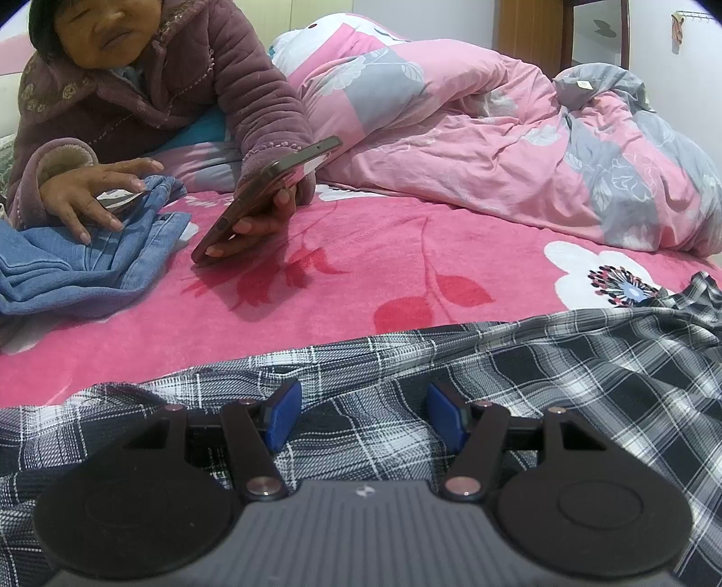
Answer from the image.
From the viewpoint of this shot, is point 320,348 under 37 centimeters away? Return a boolean. -> True
Need depth of point 145,254 from the camera. Answer in cm. Reply in plain English. -> That's 25.6 centimeters.
Work out how far point 278,345 is from the camera's viewpoint. Answer in cm. Reply in plain English. -> It's 21.2 centimeters away.
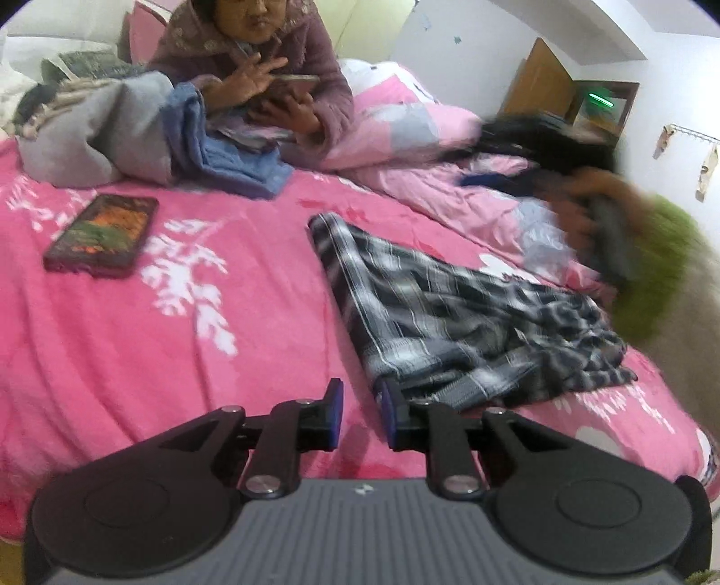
From the viewpoint of this shot, is point 551,339 under 64 centimeters away? Return a boolean. -> True
Need depth of point 120,165 from the camera. Answer in cm. Reply in plain English. -> That's 30.2 centimeters.
Work out how far point 202,367 is from the camera's viewpoint. Answer in cm. Reply in plain English. -> It's 15.7 centimeters away.
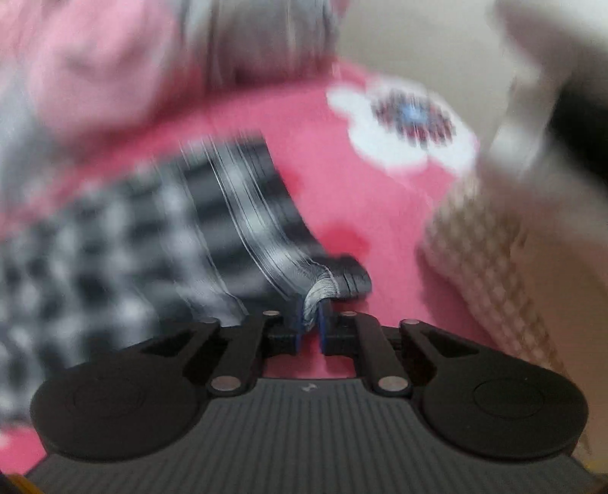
From the viewpoint of this shot, is point 241,116 under 48 centimeters away? Return a boolean. -> True
Need depth of point 376,217 from the camera. Answer in cm. Reply in plain English. -> That's 24.3 centimeters.
Work out how far point 89,186 is from the camera's viewpoint. Answer in cm. Reply in plain English. -> It's 23.7 centimeters away.
